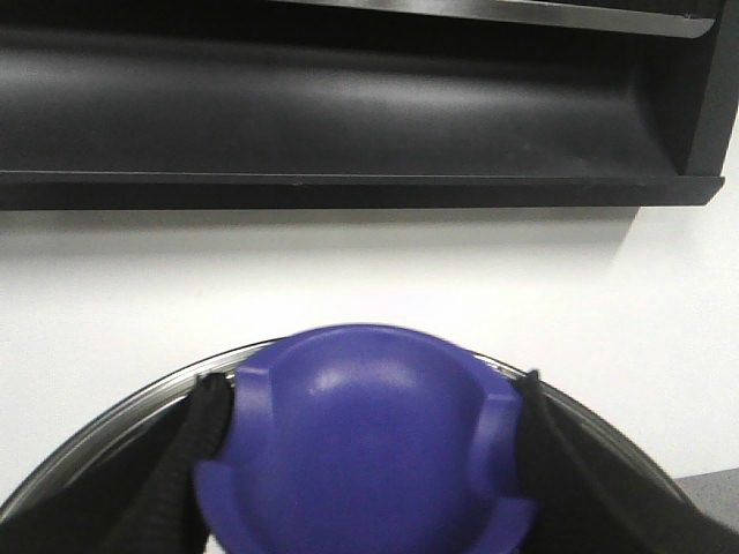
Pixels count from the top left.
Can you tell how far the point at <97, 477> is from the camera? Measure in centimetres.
7.3 cm
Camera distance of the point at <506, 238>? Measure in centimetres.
47.1 cm
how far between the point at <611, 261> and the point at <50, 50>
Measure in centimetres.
45.0 cm
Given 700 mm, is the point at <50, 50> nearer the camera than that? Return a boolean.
True
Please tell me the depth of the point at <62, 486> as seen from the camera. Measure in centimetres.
13.7 cm
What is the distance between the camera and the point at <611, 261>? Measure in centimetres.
50.3 cm
